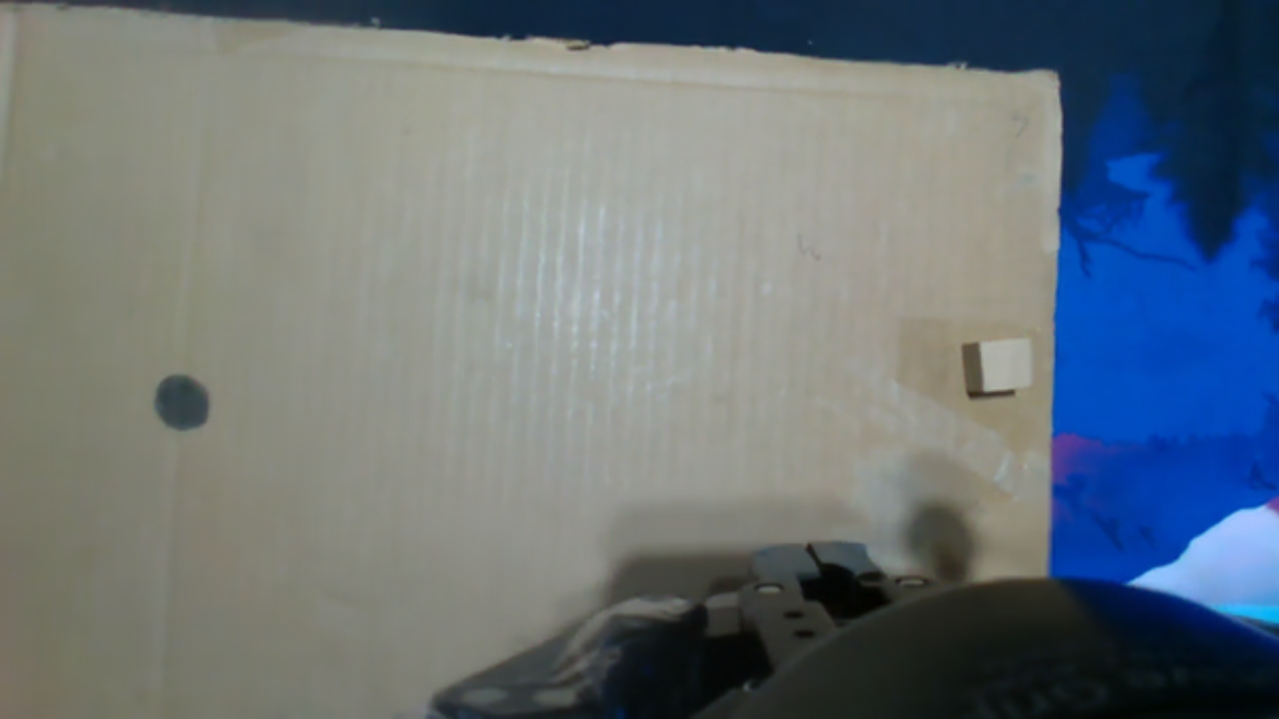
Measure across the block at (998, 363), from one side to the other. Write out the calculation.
Physical span ~ 2.0 cm
Edges: (996, 340), (1001, 392)
Apparent span = sqrt((1001 - 996)**2 + (392 - 340)**2) = 52 px
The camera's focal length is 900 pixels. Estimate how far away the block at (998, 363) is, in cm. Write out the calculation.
Distance from the camera = focal length * physical span / apparent span = 900 * 2.0 / 52 = 34.6 cm
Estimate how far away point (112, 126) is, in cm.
36.5
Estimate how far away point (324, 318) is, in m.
0.364
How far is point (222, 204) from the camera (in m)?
0.365
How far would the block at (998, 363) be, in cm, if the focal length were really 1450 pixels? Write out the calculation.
Distance from the camera = focal length * physical span / apparent span = 1450 * 2.0 / 52 = 55.8 cm
